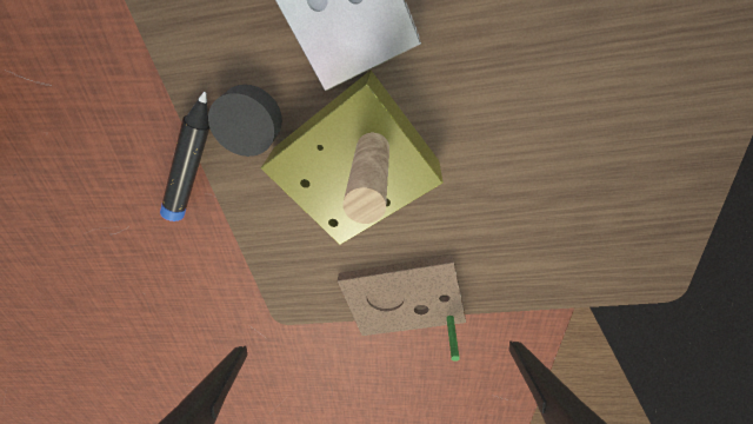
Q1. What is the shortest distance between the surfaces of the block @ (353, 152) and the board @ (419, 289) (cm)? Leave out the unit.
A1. 5.3

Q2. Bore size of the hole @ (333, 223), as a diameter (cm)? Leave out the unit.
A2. 0.7

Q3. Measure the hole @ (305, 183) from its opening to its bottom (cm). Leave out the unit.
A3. 0.8

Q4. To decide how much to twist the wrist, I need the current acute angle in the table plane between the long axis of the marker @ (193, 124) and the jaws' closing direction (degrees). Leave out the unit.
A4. 61

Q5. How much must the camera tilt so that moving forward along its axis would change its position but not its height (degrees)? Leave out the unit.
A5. 55

